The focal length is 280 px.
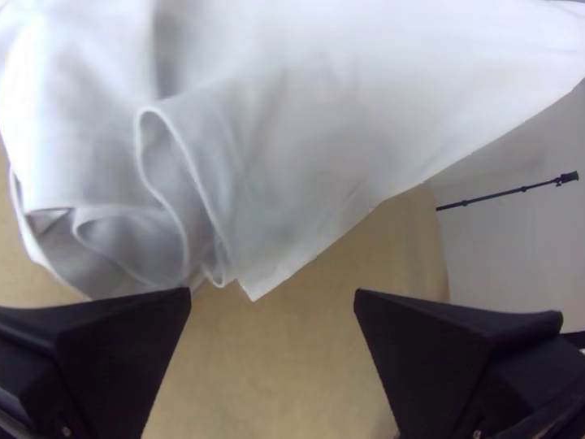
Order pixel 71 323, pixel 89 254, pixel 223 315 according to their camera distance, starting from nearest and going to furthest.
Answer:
pixel 71 323, pixel 89 254, pixel 223 315

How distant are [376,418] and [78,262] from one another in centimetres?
34.6

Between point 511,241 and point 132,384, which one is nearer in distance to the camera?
point 132,384

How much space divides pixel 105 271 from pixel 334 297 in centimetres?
18.5

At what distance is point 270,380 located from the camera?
0.556ft

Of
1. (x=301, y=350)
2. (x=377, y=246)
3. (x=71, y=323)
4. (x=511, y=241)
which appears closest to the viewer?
(x=71, y=323)

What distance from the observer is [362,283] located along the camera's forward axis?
0.275 meters

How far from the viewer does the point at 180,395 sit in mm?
122

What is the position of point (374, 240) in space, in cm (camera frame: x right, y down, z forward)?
(9.4, 2.3, 31.1)

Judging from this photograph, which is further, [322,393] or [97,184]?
[322,393]

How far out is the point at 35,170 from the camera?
0.086 metres

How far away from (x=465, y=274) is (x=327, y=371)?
1.702 meters

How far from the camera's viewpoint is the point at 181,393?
12.3cm

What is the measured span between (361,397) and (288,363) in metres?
0.131

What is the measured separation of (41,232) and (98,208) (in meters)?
0.030

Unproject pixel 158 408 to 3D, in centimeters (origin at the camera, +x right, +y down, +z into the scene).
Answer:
(-6.9, 10.0, 11.1)

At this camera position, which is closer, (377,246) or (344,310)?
(344,310)

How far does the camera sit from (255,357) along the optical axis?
0.165m

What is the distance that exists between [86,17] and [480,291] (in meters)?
1.956

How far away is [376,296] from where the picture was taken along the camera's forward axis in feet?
0.297

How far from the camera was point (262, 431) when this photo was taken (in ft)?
0.506

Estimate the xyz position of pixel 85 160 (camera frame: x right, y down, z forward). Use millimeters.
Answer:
(-94, -28, 101)

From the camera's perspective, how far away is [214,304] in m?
0.151
